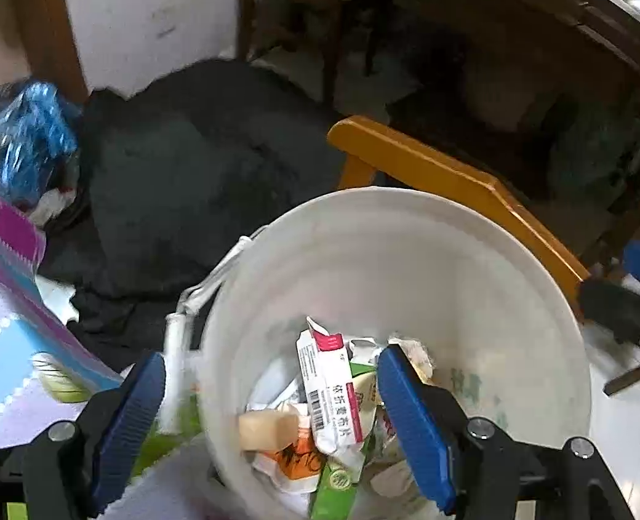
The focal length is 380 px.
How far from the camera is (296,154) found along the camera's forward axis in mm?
842

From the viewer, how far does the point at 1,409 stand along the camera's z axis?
0.495ft

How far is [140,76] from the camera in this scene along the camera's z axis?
0.990 metres

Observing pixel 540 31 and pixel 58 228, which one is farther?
pixel 58 228

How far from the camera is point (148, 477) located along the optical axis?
15.8 centimetres

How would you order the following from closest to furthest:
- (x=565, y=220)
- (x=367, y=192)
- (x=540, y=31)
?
(x=367, y=192) → (x=540, y=31) → (x=565, y=220)

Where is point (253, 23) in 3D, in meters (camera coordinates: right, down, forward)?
(-0.225, -0.894, 1.209)

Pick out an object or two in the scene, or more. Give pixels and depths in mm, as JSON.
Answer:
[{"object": "blue plastic bag", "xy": [17, 140], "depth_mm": 593}, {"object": "green-and-white box", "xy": [333, 496], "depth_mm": 306}, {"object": "round white plastic bucket", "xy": [503, 287], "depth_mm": 273}]

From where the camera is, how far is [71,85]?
0.804 metres

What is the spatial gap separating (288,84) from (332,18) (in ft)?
0.855

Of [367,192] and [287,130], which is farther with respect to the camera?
[287,130]

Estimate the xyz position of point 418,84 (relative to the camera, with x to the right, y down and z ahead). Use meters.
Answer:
(0.391, -0.667, 1.303)

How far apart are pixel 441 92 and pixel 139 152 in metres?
0.864

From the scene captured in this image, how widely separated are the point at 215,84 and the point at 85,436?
1109 mm

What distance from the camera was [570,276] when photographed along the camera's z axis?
25.8 cm

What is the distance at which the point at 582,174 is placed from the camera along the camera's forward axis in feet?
3.090

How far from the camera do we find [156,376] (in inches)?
3.94

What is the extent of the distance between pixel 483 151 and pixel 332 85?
1.810 feet
